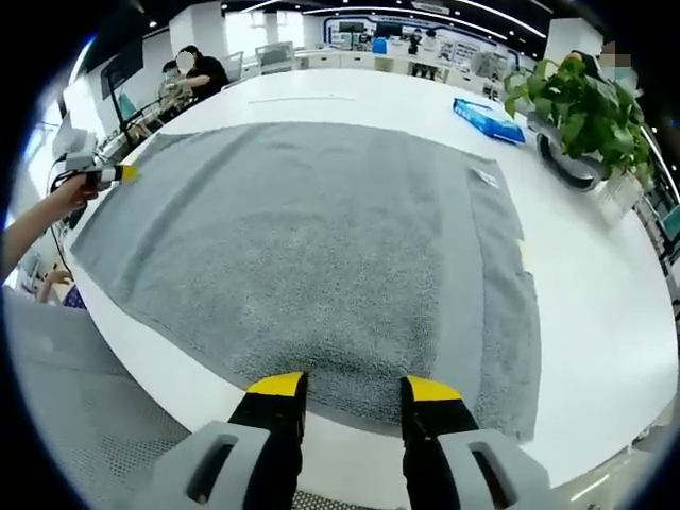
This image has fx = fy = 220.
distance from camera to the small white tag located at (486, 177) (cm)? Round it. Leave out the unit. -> 23
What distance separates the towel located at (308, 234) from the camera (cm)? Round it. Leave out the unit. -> 17
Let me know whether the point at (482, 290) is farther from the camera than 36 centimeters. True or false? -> False.
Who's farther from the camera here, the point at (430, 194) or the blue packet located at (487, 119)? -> blue packet located at (487, 119)
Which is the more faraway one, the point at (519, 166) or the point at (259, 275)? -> point at (519, 166)
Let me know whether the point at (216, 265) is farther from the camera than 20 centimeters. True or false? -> False.
